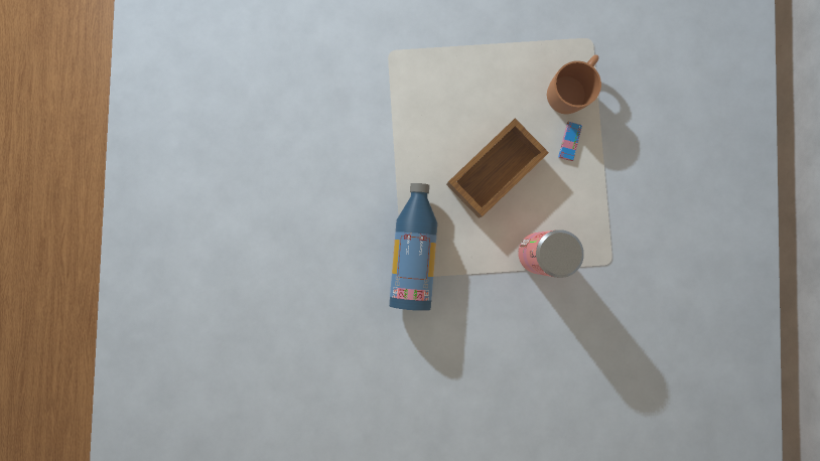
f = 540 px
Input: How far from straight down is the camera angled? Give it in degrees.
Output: 2
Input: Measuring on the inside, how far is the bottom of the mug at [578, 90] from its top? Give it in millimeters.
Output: 56
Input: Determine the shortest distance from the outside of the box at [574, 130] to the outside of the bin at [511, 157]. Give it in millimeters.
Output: 25
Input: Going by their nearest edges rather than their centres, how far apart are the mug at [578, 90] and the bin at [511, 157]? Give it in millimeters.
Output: 64
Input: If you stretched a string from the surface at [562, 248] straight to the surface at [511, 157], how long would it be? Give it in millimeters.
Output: 189
